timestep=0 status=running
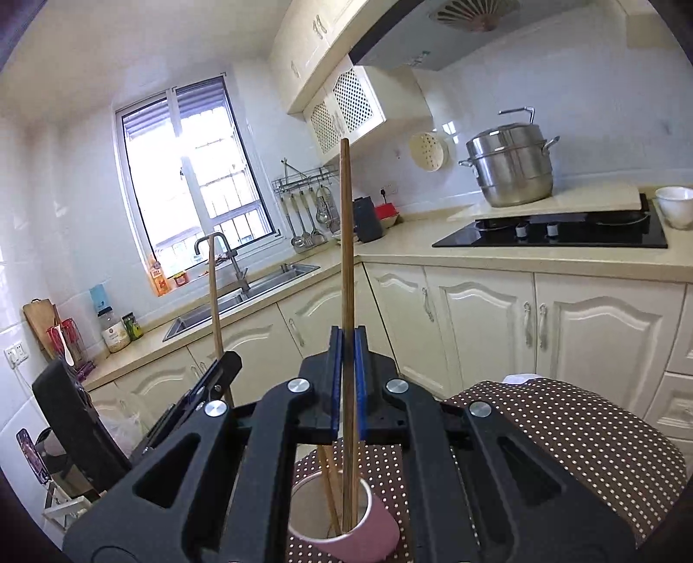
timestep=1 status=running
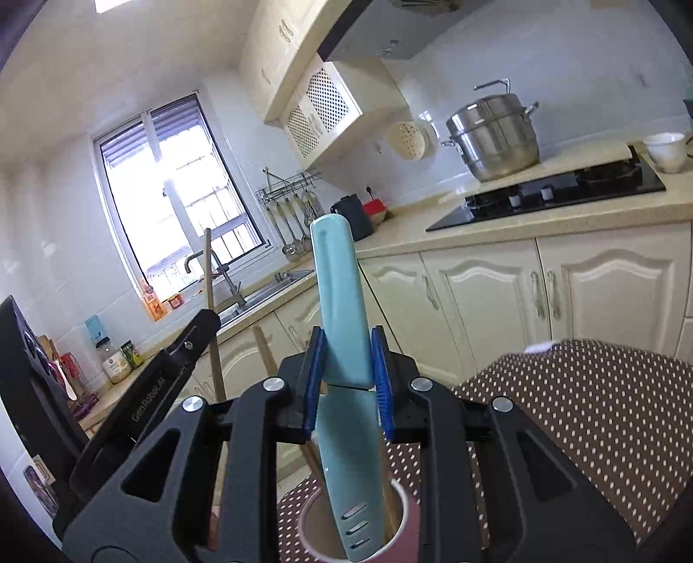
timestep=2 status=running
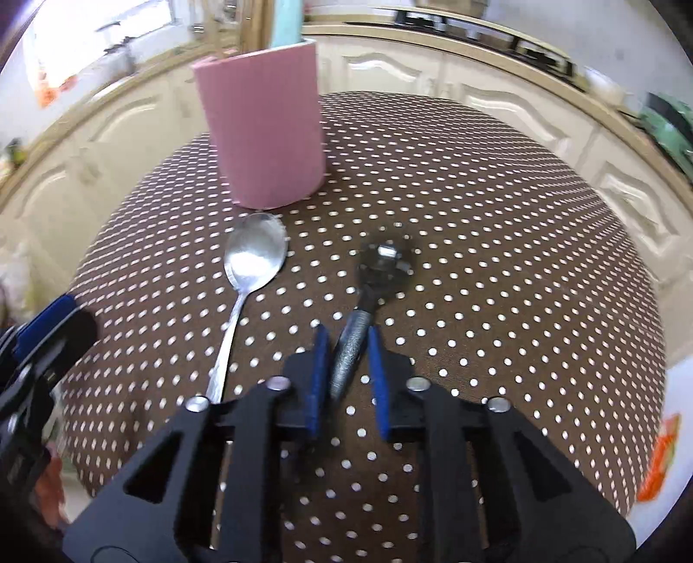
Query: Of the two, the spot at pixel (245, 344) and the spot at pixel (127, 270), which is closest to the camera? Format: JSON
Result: {"answer": "spot at pixel (245, 344)"}
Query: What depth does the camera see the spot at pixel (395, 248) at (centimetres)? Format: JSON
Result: {"answer_cm": 16}
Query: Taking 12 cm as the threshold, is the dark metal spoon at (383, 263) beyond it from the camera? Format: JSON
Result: {"answer": true}
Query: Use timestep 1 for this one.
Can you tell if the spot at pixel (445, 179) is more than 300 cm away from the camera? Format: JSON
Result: {"answer": false}
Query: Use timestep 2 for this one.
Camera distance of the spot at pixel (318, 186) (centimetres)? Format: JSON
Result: {"answer_cm": 20}
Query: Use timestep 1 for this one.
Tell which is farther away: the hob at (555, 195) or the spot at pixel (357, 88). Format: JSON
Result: {"answer": "spot at pixel (357, 88)"}
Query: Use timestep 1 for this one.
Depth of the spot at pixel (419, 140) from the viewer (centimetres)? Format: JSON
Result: {"answer_cm": 122}
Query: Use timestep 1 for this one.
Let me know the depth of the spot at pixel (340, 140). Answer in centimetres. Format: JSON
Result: {"answer_cm": 135}
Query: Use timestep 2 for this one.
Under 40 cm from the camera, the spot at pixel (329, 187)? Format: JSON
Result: {"answer": true}
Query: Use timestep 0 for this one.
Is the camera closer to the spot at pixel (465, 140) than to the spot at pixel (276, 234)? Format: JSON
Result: {"answer": true}
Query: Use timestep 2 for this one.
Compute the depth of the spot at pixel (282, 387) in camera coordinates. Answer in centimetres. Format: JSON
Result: {"answer_cm": 8}
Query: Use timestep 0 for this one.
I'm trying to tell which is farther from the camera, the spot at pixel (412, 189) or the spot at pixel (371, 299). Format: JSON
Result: {"answer": "spot at pixel (412, 189)"}
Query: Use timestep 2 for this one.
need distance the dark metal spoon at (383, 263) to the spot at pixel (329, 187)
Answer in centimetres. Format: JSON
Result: {"answer_cm": 8}
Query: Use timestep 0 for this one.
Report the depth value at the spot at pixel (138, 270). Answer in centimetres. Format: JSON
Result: {"answer_cm": 121}
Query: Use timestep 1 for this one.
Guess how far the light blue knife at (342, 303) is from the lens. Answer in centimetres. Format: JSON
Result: {"answer_cm": 12}
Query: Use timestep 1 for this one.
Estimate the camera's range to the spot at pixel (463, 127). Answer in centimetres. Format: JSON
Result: {"answer_cm": 68}
